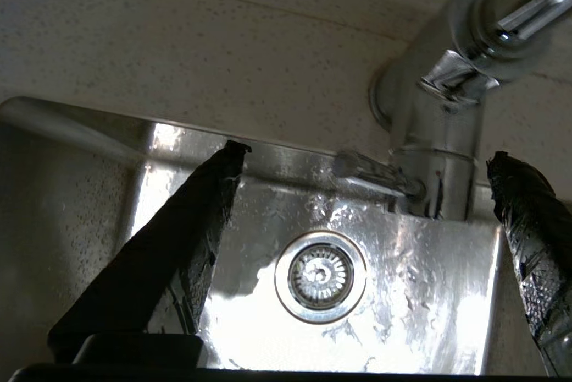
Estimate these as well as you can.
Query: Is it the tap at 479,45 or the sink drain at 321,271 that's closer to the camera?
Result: tap
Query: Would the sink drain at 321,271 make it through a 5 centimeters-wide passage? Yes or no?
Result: No
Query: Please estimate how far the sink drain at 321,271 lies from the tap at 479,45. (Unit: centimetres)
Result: 35.4
